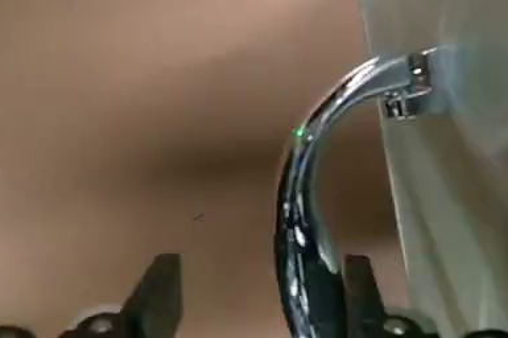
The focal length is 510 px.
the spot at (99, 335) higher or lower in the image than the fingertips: Lower.
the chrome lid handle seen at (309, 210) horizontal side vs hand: Right.
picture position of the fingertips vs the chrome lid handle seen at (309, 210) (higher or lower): Lower.
